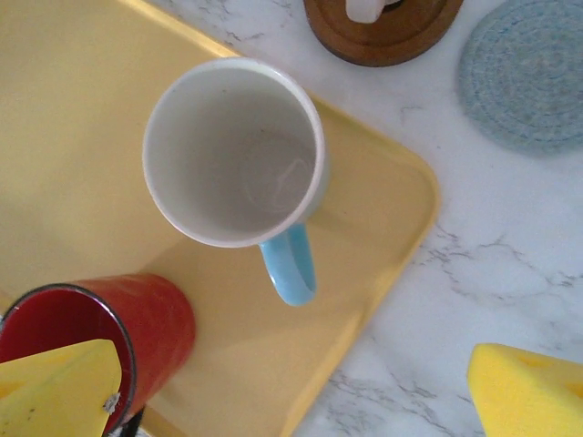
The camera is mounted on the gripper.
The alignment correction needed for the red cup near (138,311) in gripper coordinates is 3.5 inches to the left and 2.4 inches down.
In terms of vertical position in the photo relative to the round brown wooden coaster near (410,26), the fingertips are further down.
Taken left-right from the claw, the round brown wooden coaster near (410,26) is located 3.0 inches to the right.
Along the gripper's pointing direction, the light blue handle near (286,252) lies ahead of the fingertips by 2.8 inches.
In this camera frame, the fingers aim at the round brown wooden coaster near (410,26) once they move up.
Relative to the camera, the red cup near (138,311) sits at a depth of 8.0 inches.
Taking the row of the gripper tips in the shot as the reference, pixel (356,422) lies below it.
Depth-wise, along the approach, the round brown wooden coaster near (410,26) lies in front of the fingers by 7.8 inches.
